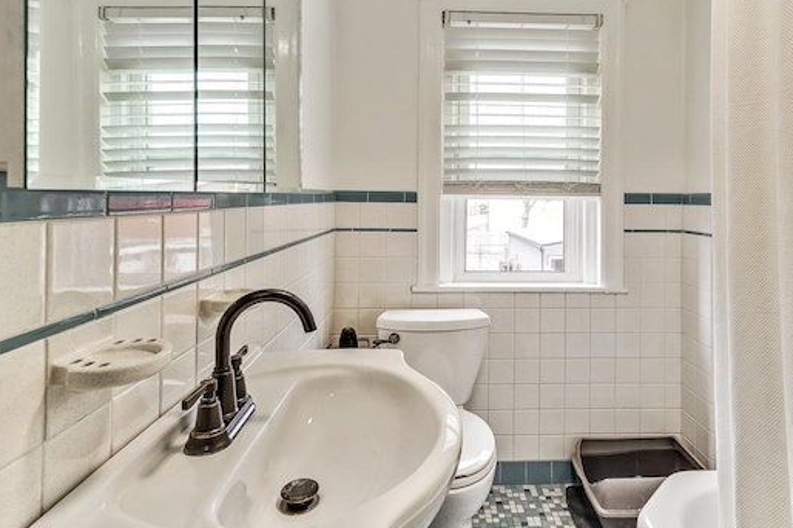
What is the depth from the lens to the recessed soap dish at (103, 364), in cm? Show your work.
Opposite edges: (49, 371), (172, 356)
Real size across the view: about 13.6 cm
Apparent size = sqrt((172 - 49)^2 + (371 - 356)^2) = 124 px
Focal length: about 460 px
Depth = focal length * real size / apparent size = 460 * 13.6 / 124 = 50.5 cm
